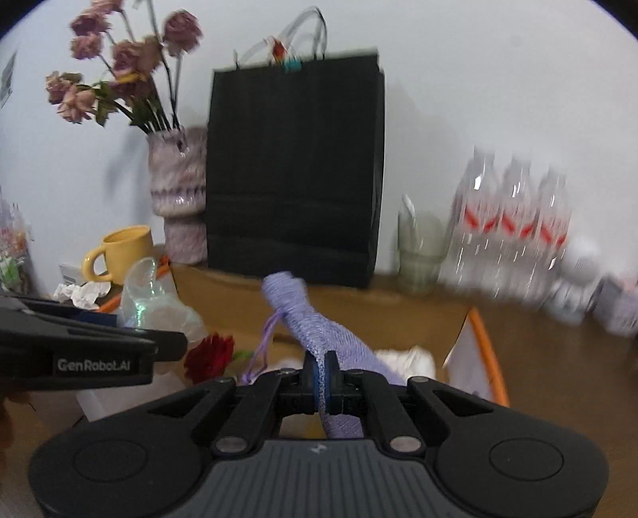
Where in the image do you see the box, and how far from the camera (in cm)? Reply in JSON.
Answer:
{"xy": [484, 342], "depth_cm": 19.9}

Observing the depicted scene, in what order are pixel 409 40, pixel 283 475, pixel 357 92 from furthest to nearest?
pixel 409 40
pixel 357 92
pixel 283 475

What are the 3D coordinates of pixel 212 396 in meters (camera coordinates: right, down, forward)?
(-0.031, 0.031, 0.077)

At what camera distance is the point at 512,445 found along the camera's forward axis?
4.8cm

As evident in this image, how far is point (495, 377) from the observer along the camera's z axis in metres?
0.17

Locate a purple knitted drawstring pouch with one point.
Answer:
(315,322)

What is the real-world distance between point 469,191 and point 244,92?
1.129 feet

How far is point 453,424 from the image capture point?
0.197 feet

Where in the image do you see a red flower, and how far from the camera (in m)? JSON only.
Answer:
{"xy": [209, 354], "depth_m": 0.224}

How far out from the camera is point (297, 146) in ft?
1.14

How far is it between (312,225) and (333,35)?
12.88 inches

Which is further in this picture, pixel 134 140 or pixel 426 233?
pixel 134 140

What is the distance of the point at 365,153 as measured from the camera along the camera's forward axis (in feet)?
1.05

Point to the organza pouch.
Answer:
(153, 303)

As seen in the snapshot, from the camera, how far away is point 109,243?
1.265ft

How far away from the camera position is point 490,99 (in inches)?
12.81

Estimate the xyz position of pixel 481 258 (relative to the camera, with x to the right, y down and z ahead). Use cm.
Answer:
(24.4, -4.5, 40.0)

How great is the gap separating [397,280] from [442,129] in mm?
251

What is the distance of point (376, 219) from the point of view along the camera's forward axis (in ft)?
1.28

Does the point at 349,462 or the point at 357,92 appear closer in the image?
the point at 349,462
